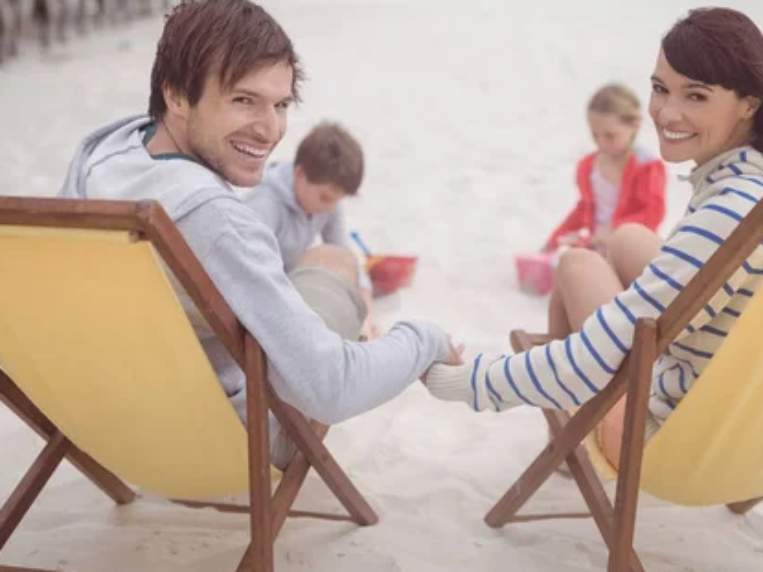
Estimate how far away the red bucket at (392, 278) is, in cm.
397.9
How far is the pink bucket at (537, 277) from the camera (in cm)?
411.3
